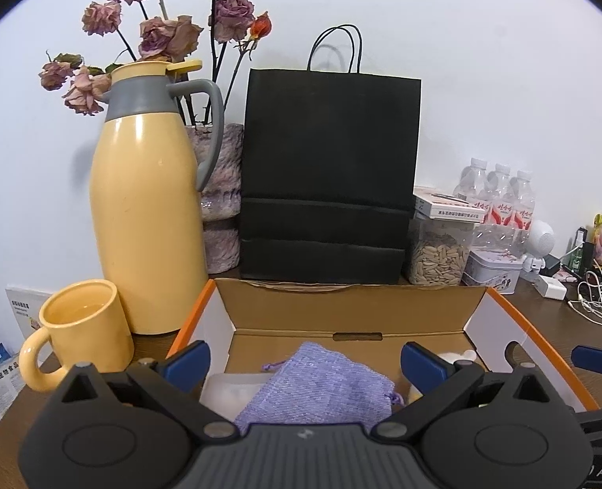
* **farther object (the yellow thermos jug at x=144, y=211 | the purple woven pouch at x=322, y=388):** yellow thermos jug
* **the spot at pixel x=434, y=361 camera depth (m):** 0.10
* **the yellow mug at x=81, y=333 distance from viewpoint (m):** 0.20
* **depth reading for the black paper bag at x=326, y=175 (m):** 0.42
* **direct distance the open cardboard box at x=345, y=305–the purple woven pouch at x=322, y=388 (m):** 0.12
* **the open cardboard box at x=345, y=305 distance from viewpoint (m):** 0.31
